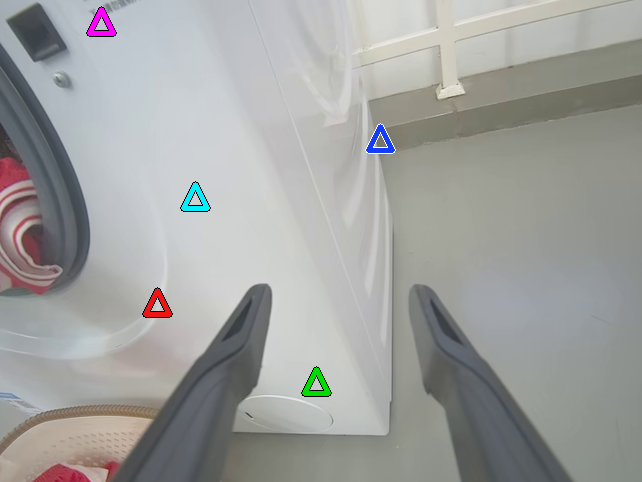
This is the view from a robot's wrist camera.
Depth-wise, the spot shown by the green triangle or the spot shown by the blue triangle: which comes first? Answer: spot shown by the green triangle
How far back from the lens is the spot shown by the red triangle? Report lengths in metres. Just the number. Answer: 0.256
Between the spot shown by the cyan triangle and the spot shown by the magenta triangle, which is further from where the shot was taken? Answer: spot shown by the cyan triangle
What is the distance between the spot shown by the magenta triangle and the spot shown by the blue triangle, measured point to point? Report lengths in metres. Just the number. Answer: 0.744
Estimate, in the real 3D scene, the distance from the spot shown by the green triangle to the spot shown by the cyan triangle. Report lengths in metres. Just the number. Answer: 0.194
